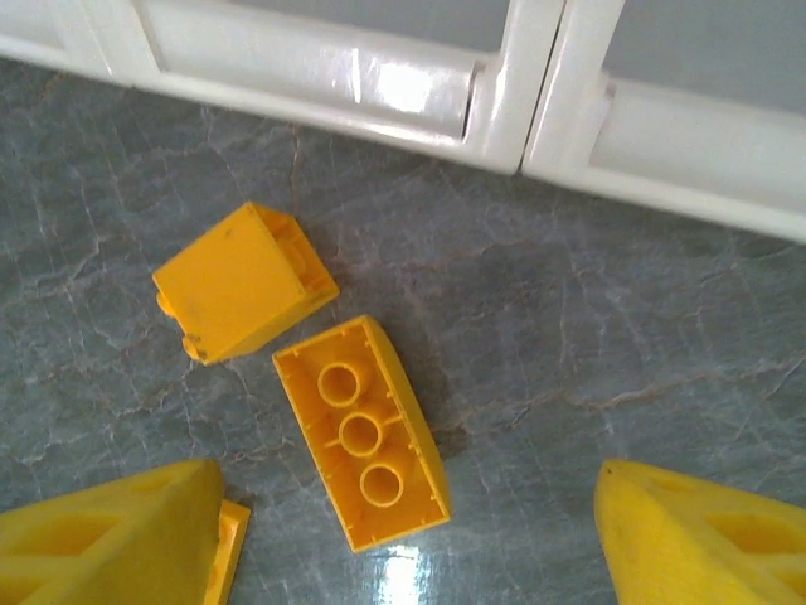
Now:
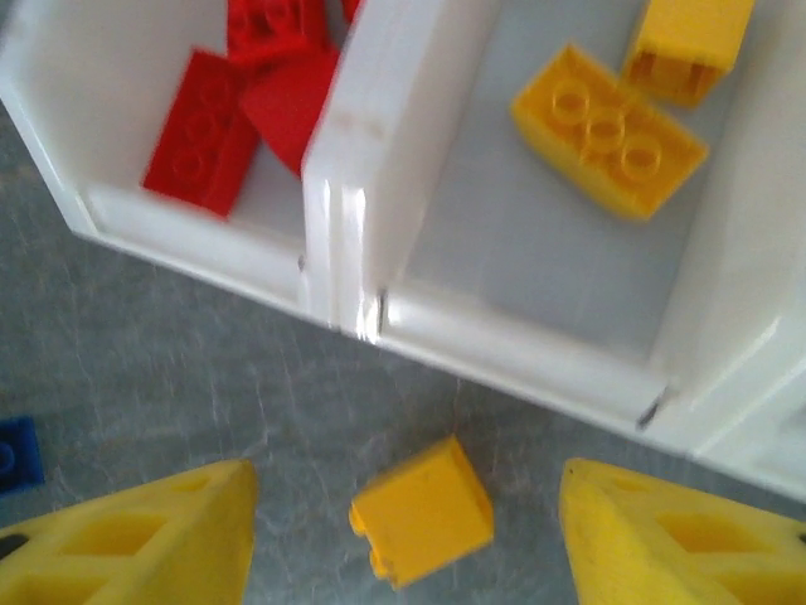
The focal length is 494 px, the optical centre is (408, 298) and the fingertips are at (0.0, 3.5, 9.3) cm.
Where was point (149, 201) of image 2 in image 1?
out of view
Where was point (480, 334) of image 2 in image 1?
[253, 37]
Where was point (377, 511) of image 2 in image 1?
[179, 281]
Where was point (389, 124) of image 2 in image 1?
out of view
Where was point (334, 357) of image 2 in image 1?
[160, 147]
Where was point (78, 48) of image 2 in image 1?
out of view
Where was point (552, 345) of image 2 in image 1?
[336, 34]
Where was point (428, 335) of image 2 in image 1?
[208, 59]
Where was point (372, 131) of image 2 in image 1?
out of view
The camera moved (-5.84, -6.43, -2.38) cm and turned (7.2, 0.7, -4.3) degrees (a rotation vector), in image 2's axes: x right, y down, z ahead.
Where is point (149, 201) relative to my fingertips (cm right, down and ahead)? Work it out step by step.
Match in image 1: out of view, so can't triangulate
Depth ≈ 17.8 cm
Right of the camera = (x − centre x) × depth ÷ focal length = (149 − 408) × 17.8 ÷ 494 = -9.3 cm
Down from the camera = (y − centre y) × depth ÷ focal length = (201 − 298) × 17.8 ÷ 494 = -3.5 cm
Offset = (right, down, depth) − fingertips = (-9.3, -3.5, 17.8) − (0.0, 3.5, 9.3) = (-9.3, -7.0, 8.5) cm
Would closing now pinch that exact spot? no
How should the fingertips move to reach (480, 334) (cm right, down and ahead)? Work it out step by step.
Match in image 1: (253, 37)
Lens distortion: small
Without the rotation = (253, 37) rotated by (-7.2, -0.7, 4.3) degrees = (272, 101)
Parallax in y = 101 − 334 = -233 px
Pixels from centre = 101 − 298 = -197 px
Depth = (focal length × move down − pixels from centre × move ahead) ÷ parallax = (494 × (-6.43) − (-197) × (-2.38)) ÷ (-233) = (-3176.42 − 468.86) ÷ (-233) = -3645.28 ÷ (-233) = 15.6 cm
Right of the camera = (x − centre x) × depth ÷ focal length = (480 − 408) × 15.6 ÷ 494 = 2.3 cm
Down from the camera = (y − centre y) × depth ÷ focal length = (334 − 298) × 15.6 ÷ 494 = 1.1 cm
Offset = (right, down, depth) − fingertips = (2.3, 1.1, 15.6) − (0.0, 3.5, 9.3) = (2.3, -2.4, 6.3) cm
Would closing now pinch that exact spot? no
